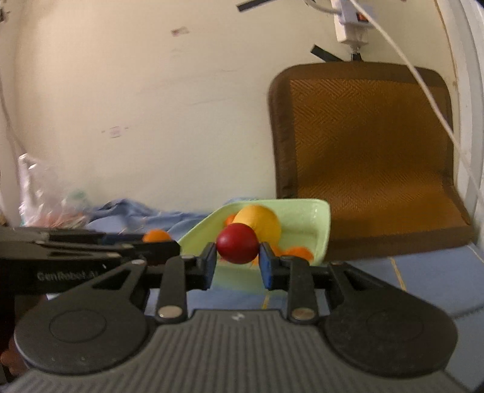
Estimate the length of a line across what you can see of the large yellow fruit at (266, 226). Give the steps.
True size ~ 6.1 cm
Endpoints: (242, 208), (280, 236)
Apparent size = sqrt((280 - 242)**2 + (236 - 208)**2) = 47 px
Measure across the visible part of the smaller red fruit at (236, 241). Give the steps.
True size ~ 2.6 cm
Endpoints: (230, 224), (244, 263)
Apparent size = sqrt((244 - 230)**2 + (263 - 224)**2) = 41 px
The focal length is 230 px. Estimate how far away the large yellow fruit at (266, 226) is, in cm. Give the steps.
Depth = focal length * true size / apparent size = 230 * 6.1 / 47 = 29.9 cm
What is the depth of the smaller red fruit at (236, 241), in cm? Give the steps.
Depth = focal length * true size / apparent size = 230 * 2.6 / 41 = 14.6 cm
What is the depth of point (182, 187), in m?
0.46
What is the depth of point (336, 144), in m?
0.33
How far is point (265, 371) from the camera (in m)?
0.04
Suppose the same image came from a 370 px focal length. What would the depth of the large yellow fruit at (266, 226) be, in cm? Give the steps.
Depth = focal length * true size / apparent size = 370 * 6.1 / 47 = 48.0 cm
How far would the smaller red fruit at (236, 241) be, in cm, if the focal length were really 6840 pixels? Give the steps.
Depth = focal length * true size / apparent size = 6840 * 2.6 / 41 = 433.8 cm
